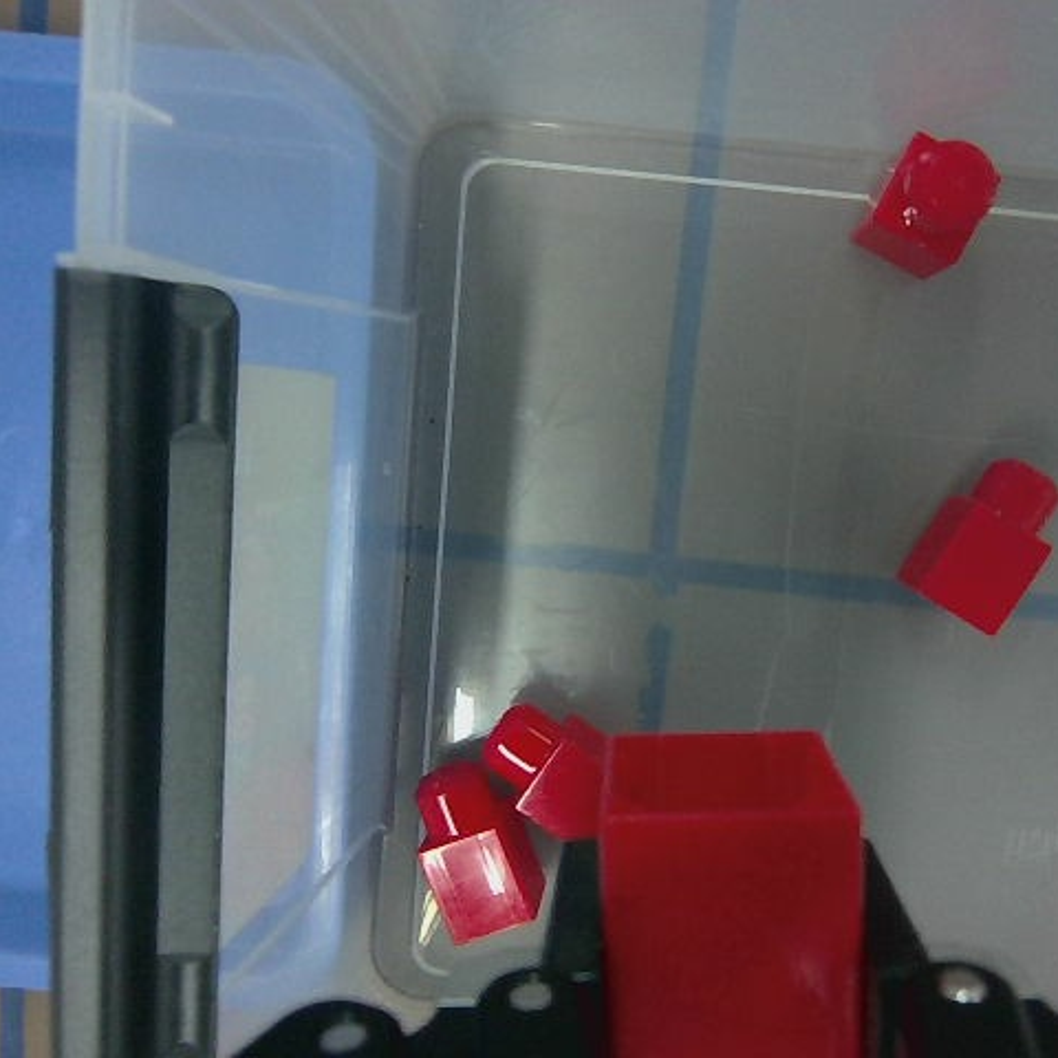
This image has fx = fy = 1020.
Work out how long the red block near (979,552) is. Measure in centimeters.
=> 5.6 centimeters
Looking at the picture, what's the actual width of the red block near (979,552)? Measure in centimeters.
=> 3.9 centimeters
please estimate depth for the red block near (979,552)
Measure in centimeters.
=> 33.7 centimeters
